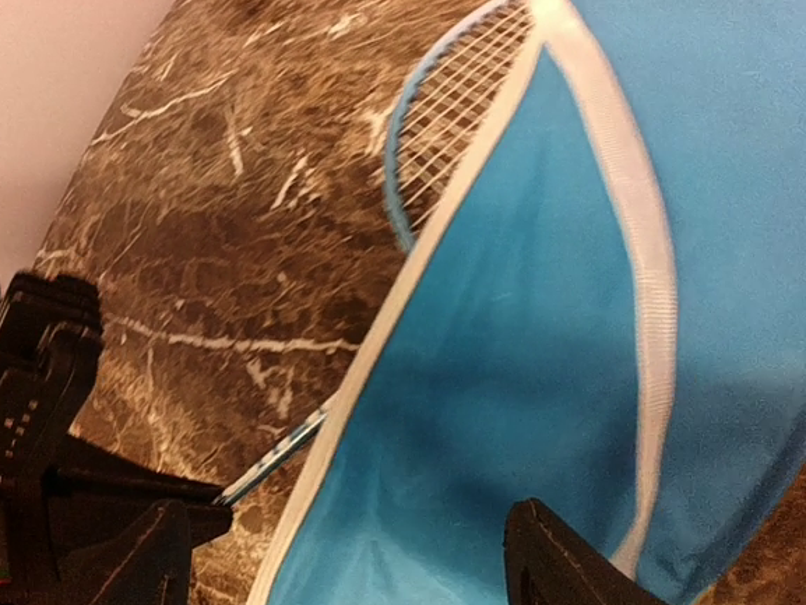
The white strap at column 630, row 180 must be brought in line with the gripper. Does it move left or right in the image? Left
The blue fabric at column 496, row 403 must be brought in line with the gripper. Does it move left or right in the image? Left
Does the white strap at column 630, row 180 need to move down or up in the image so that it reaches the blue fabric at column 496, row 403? Down
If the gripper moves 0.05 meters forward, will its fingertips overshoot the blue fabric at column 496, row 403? Nope
